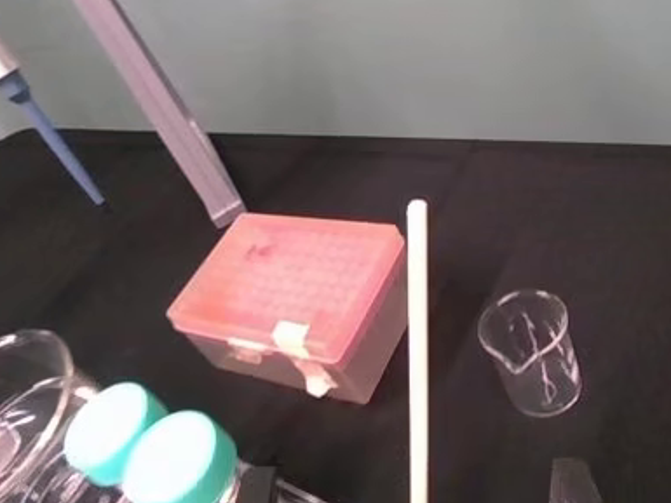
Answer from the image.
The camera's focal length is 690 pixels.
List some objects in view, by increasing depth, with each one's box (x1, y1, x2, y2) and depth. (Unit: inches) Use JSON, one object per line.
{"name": "bottle with teal cap", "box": [63, 381, 166, 487], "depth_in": 9.3}
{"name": "small glass beaker", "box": [478, 289, 582, 418], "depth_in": 12.5}
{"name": "pink plastic box", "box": [167, 214, 406, 404], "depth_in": 13.7}

